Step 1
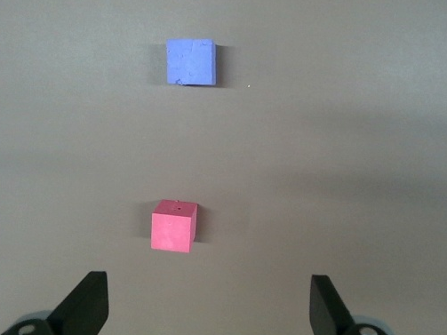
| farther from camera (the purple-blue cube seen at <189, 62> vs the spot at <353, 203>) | The spot at <353, 203> |
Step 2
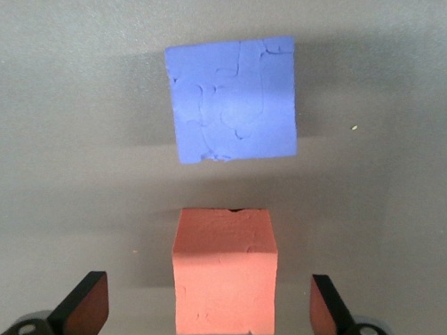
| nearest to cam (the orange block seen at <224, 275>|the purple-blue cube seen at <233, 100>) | The purple-blue cube |
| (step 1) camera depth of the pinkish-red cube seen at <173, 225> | 52.1 centimeters |
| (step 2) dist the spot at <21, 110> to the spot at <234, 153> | 15.3 centimeters |
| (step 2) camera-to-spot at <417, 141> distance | 23.4 centimeters |
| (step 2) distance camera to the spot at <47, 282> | 27.4 centimeters |
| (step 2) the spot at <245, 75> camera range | 16.6 centimeters |
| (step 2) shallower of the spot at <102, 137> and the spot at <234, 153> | The spot at <234, 153> |
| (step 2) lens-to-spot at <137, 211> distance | 25.4 centimeters |
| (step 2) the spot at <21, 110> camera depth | 23.1 centimeters |
